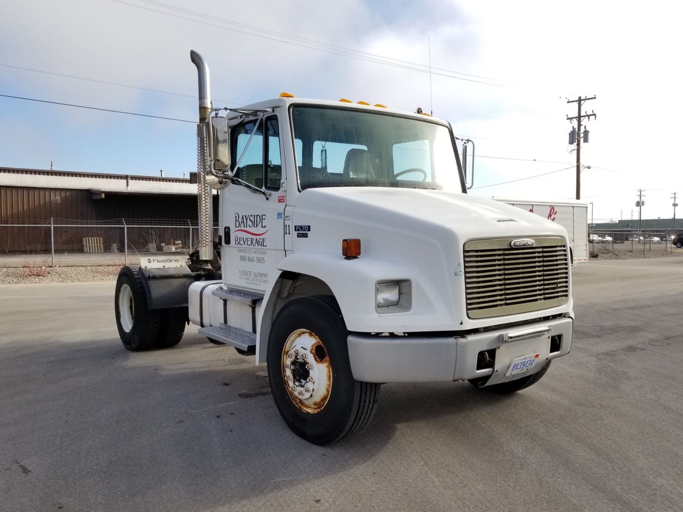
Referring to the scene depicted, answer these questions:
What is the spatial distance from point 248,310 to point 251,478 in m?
1.94

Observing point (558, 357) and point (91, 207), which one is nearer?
point (558, 357)

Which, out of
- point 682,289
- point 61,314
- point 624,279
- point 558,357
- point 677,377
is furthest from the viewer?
point 624,279

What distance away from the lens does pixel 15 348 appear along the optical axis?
7244 mm

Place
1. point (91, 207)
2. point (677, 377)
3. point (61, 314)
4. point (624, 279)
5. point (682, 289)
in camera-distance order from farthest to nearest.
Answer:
point (91, 207)
point (624, 279)
point (682, 289)
point (61, 314)
point (677, 377)

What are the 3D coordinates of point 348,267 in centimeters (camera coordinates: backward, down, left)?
(-375, 7, -4)

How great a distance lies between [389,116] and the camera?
5225 mm

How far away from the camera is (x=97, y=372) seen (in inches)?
241

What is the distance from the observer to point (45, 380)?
18.9 ft

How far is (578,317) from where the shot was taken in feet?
33.6

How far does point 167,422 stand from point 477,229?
2.89m

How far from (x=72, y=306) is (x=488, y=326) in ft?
33.5

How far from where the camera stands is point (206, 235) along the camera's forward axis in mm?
6150

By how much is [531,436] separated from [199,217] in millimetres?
3973

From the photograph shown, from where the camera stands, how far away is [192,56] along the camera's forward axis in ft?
18.5

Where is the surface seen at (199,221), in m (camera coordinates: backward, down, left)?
(-6.17, -0.38, 1.58)

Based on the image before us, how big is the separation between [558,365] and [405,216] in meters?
3.80

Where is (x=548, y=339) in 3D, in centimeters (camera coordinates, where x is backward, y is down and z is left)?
(-412, 61, -153)

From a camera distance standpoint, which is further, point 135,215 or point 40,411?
point 135,215

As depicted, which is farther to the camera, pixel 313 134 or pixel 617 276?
pixel 617 276

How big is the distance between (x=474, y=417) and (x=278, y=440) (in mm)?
1671

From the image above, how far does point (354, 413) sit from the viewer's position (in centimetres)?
379

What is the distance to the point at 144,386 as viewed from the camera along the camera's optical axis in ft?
18.3
